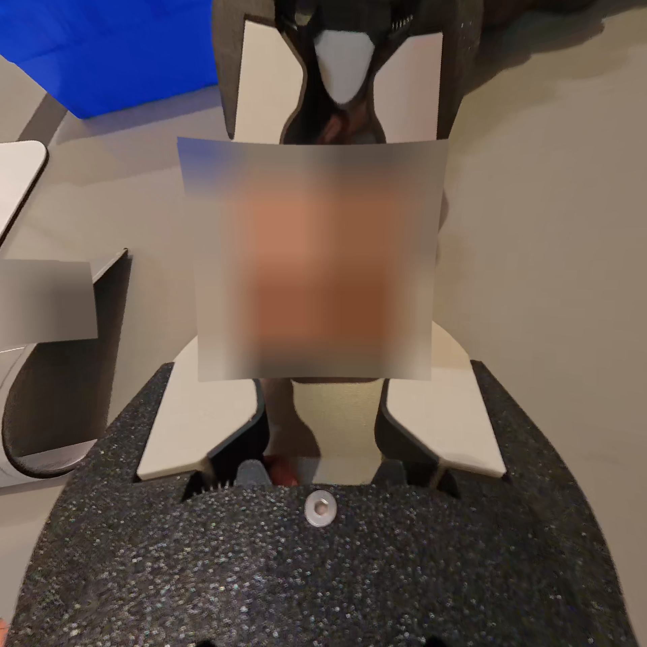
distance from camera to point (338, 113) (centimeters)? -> About 15.6 cm from the camera.
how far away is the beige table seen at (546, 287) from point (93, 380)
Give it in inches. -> Roughly 10.6 in.
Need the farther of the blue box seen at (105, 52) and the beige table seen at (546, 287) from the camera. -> The blue box, I'd say.
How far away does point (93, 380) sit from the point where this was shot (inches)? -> The depth is 6.8 in.
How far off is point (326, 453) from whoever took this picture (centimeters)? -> It's 13.5 cm away.
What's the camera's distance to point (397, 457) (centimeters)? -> Close to 7.1 cm.
